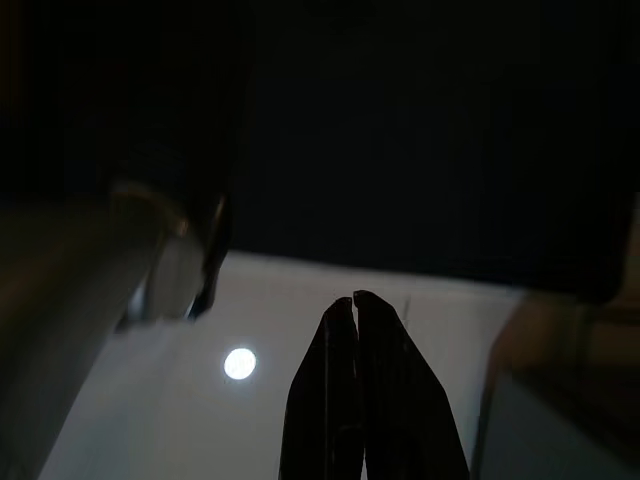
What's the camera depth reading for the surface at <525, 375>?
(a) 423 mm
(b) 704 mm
(b) 704 mm
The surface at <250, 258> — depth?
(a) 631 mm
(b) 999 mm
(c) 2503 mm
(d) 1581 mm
(a) 631 mm
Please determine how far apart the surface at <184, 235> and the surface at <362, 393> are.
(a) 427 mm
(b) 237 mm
(b) 237 mm
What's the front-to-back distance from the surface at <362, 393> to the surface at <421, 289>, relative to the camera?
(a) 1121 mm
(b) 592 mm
(b) 592 mm
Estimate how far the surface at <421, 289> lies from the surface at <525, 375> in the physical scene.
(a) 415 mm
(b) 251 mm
(b) 251 mm
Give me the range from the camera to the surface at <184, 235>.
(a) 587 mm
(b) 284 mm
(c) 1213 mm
(b) 284 mm
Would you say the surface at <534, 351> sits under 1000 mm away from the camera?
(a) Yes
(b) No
(a) Yes
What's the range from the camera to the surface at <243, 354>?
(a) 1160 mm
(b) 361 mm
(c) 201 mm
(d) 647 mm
(d) 647 mm
